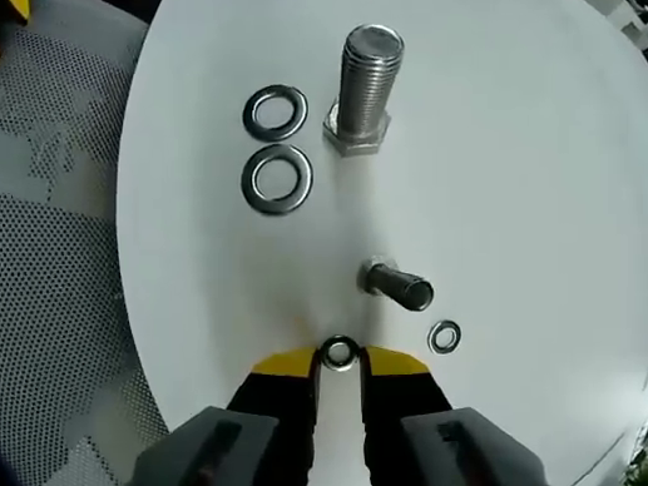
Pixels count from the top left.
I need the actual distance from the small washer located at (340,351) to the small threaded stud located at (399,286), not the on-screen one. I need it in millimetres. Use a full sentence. Going straight from the small washer located at (340,351) to the small threaded stud located at (399,286) covers 70 millimetres.
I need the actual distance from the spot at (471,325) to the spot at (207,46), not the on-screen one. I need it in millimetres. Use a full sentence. Going straight from the spot at (471,325) to the spot at (207,46) covers 246 millimetres.
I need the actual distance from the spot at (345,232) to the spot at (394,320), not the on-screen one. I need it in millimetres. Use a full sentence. Going straight from the spot at (345,232) to the spot at (394,320) covers 51 millimetres.
